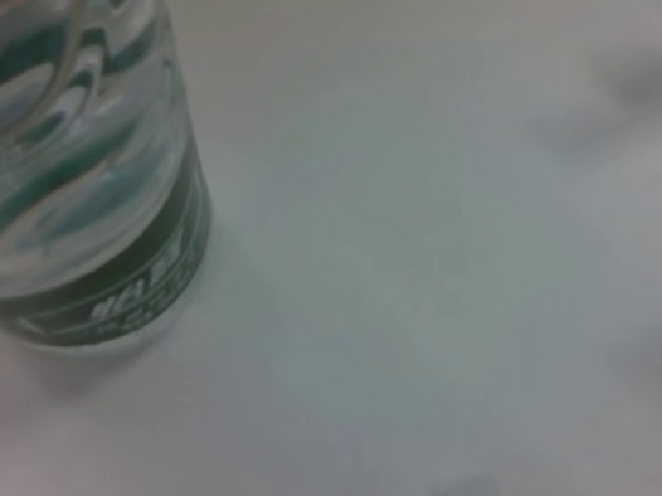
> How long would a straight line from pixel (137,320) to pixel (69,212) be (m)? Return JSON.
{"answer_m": 0.060}
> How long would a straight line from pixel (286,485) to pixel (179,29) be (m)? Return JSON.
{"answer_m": 0.131}
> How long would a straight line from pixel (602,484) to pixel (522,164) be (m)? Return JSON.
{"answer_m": 0.089}
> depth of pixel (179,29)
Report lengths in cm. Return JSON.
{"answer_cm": 22.4}
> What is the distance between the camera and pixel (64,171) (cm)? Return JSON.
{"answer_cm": 11.0}
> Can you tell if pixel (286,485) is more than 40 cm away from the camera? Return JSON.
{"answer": false}
